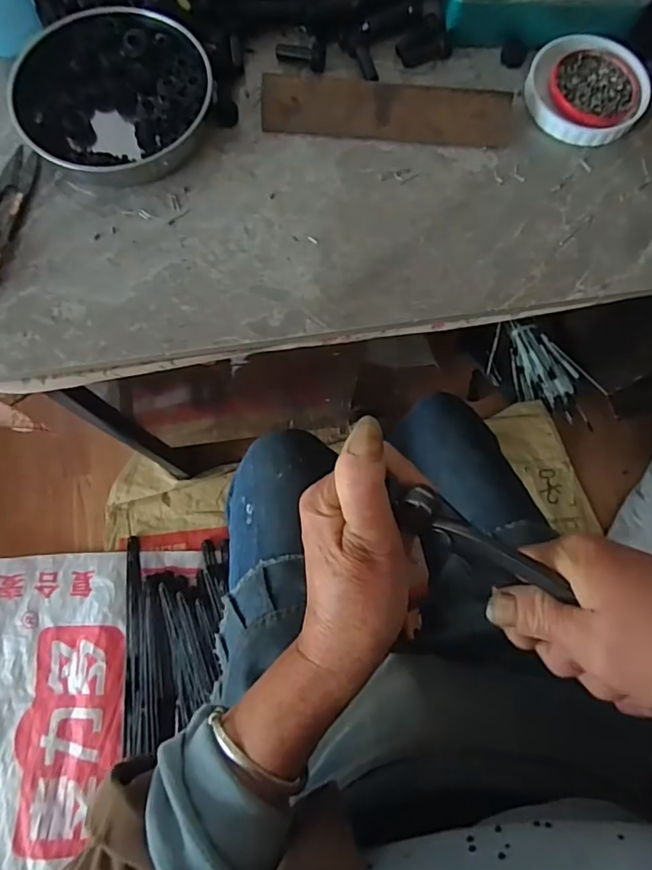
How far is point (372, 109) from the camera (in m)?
0.392
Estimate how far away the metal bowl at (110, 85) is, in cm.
39.7
